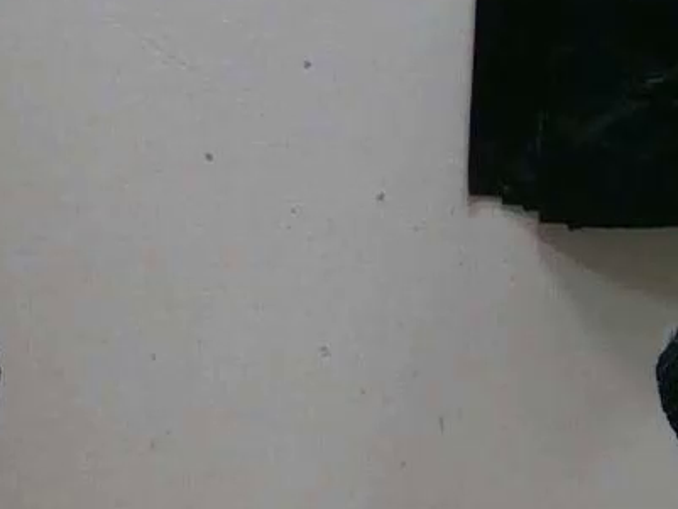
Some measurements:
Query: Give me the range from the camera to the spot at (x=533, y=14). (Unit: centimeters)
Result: 50
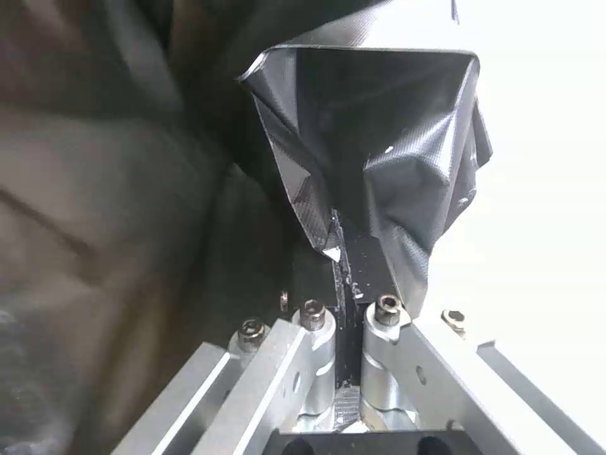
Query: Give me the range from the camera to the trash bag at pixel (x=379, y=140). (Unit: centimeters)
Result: 12
